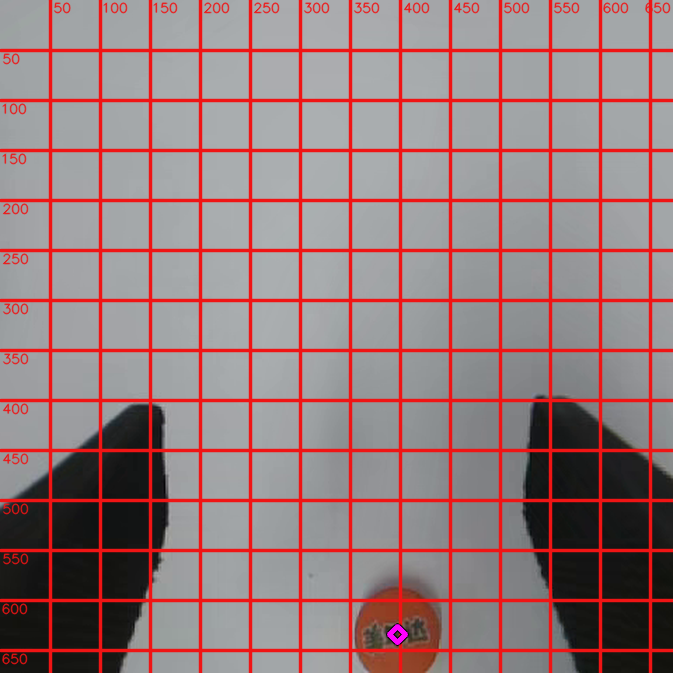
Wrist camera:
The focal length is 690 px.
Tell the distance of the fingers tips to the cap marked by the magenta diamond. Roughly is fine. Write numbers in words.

Thirteen centimetres

